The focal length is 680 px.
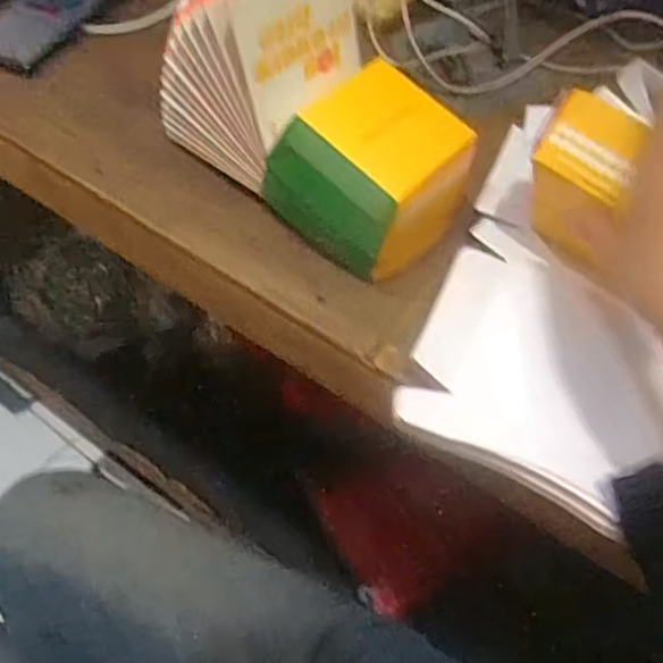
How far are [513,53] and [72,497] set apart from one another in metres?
0.573

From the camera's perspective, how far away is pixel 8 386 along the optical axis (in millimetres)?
1311

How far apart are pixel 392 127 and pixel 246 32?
111mm

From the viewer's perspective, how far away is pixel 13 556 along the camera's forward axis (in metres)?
0.545

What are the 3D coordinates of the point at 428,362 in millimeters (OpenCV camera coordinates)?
(60, 19, 423)

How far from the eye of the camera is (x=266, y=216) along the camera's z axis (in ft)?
1.719

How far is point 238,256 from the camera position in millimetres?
508

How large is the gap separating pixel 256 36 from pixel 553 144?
199 millimetres

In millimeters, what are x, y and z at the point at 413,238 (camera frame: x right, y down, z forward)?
(58, -65, 483)

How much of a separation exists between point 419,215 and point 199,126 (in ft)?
0.602

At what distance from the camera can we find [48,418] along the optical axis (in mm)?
1280

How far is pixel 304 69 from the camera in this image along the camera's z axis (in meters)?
0.477

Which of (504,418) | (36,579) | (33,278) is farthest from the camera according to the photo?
(33,278)

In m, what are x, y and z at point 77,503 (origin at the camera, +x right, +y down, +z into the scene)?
(-0.209, 0.142, 0.562)

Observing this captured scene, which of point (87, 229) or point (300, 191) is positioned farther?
point (87, 229)

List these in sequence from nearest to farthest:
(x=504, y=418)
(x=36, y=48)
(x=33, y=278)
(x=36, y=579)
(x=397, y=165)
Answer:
1. (x=504, y=418)
2. (x=397, y=165)
3. (x=36, y=579)
4. (x=36, y=48)
5. (x=33, y=278)

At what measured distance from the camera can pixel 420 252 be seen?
0.497m

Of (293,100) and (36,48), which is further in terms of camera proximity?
(36,48)

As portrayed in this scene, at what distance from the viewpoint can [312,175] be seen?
457 mm

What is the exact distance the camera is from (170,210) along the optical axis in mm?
535

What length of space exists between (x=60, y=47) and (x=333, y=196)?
359 mm

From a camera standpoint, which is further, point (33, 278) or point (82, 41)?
point (33, 278)

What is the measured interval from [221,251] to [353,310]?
0.112 meters
